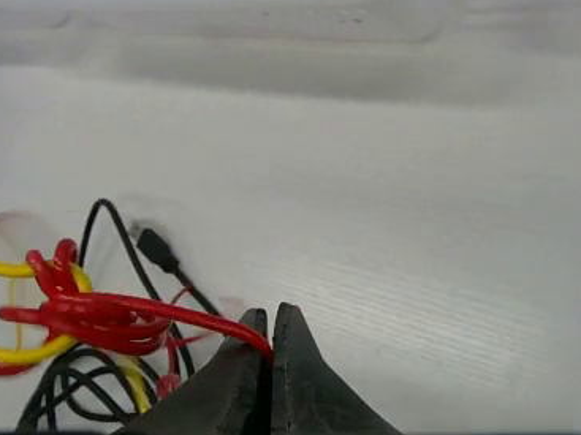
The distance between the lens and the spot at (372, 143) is 358 mm.
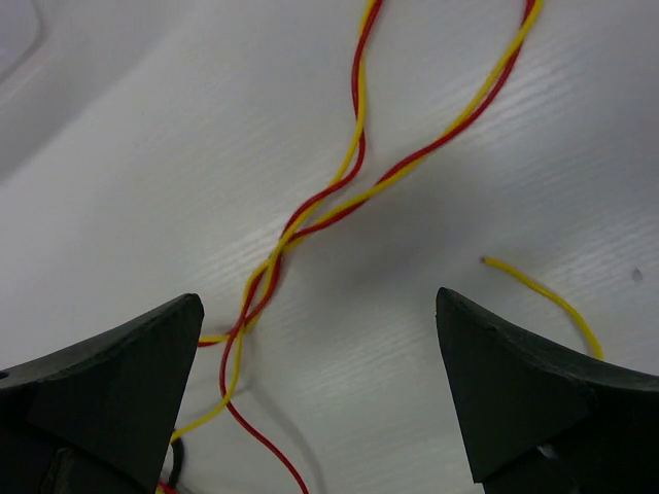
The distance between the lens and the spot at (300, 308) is 201 mm.
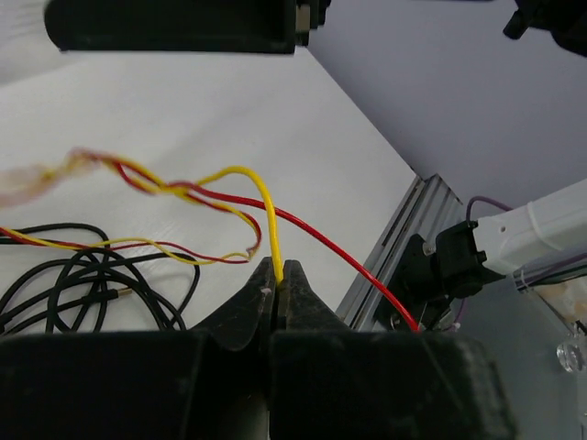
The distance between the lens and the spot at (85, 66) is 409 mm.
